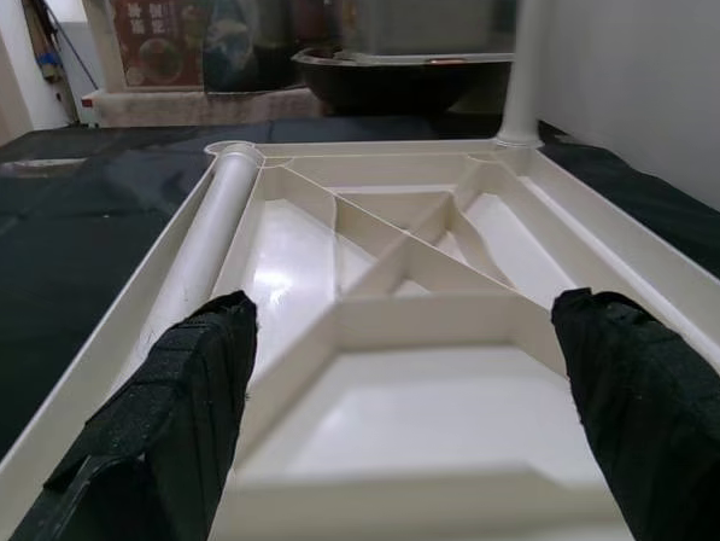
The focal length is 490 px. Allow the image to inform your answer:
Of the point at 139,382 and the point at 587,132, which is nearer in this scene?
the point at 139,382

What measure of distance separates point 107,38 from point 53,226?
0.776 metres

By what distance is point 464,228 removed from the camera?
35.4cm

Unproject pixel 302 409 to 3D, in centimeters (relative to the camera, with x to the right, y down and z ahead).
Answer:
(-2.7, 6.2, 21.8)

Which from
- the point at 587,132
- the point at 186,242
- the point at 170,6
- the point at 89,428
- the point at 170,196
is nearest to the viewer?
the point at 89,428

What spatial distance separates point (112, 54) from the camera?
3.331 feet

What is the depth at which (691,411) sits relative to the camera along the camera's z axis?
0.065 m

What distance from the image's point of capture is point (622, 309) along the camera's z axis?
0.087m

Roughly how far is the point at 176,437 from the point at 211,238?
28.1cm

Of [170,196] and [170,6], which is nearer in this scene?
[170,196]

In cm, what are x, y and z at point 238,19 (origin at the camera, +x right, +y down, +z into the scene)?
(-25.9, -52.9, 99.6)

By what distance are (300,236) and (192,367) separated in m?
0.305

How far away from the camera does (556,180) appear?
17.55 inches

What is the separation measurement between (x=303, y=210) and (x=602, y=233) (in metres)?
0.240

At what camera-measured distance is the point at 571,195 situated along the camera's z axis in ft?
1.379

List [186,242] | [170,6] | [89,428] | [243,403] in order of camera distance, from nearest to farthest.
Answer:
[89,428], [243,403], [186,242], [170,6]

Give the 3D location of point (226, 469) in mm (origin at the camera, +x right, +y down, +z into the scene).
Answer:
(-24, 36, 87)

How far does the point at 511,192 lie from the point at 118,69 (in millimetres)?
961

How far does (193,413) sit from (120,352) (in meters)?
0.186

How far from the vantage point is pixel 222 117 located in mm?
1066

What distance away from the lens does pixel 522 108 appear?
19.03 inches

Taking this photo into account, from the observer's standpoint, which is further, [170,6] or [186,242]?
[170,6]

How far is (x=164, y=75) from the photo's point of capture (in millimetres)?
1039
